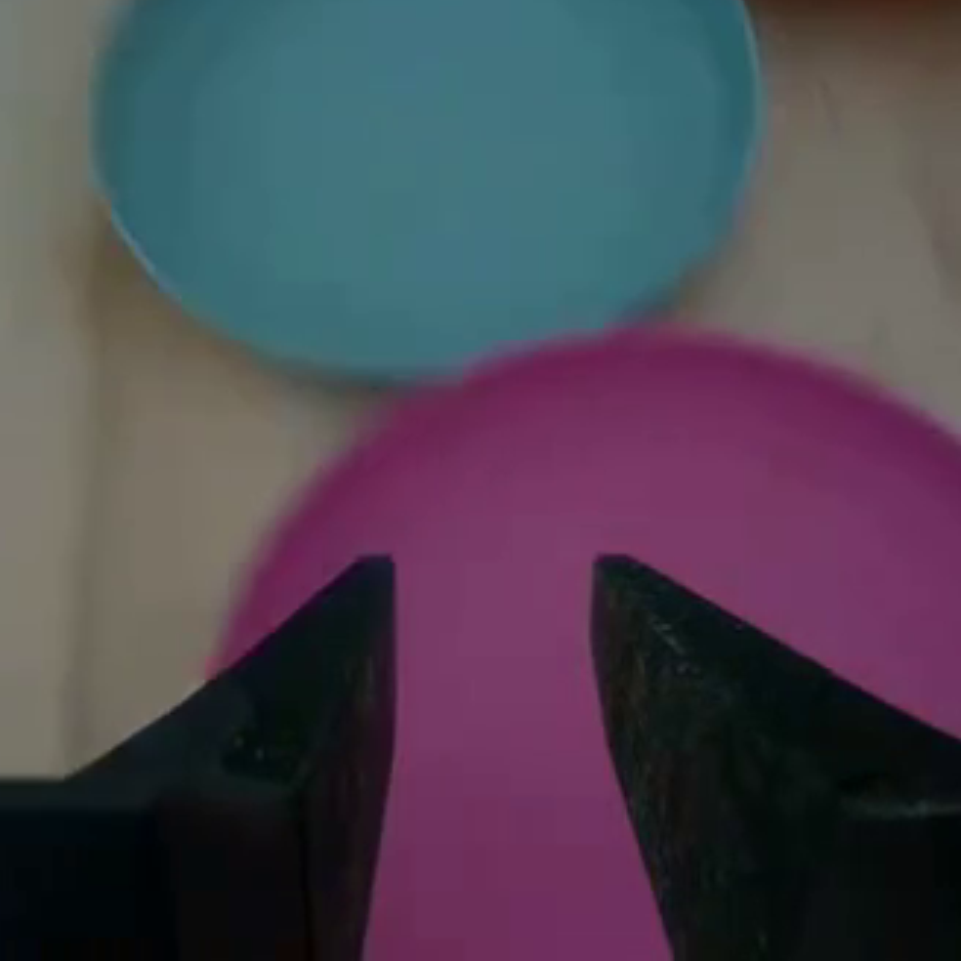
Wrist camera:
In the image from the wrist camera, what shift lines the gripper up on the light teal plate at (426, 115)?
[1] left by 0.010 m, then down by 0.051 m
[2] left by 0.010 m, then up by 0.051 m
[2]
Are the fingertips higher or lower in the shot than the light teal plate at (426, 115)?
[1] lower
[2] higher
[1]
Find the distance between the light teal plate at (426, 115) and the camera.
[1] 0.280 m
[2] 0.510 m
[1]
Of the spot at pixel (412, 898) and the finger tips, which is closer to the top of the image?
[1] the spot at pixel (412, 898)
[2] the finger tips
[2]
